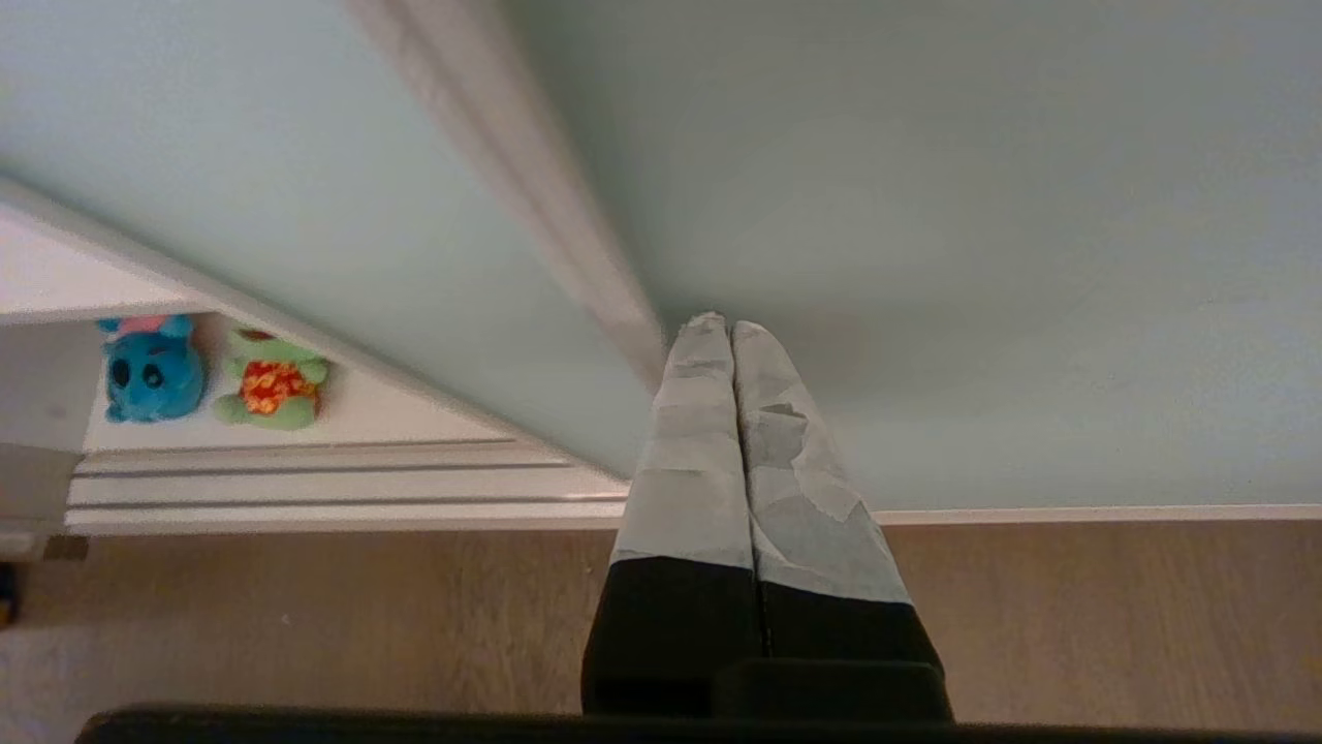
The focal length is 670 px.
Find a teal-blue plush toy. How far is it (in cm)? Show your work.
Position in the image: (153, 363)
Endpoints: (106, 372), (203, 364)
Span in the image = sqrt((203 - 106)**2 + (372 - 364)**2) = 97 px
Physical span ~ 12.0 cm
Distance = focal length * physical span / span in the image = 670 * 12.0 / 97 = 82.9 cm
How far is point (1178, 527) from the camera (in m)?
0.806
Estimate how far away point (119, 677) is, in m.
0.904
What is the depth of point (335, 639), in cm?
88.2
